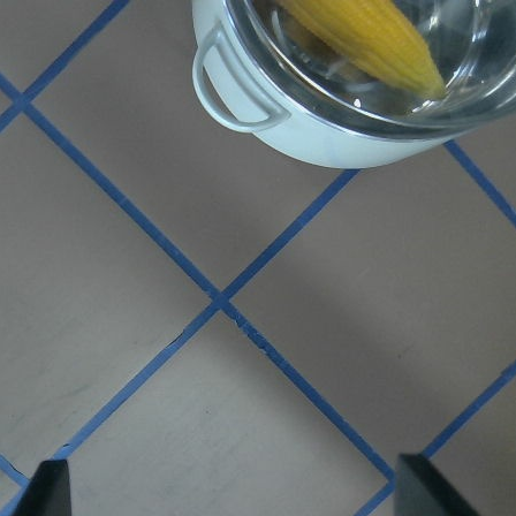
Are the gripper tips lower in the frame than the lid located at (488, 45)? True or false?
True.
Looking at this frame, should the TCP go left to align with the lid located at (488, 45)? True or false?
False.
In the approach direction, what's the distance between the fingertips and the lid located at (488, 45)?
Around 246 millimeters.
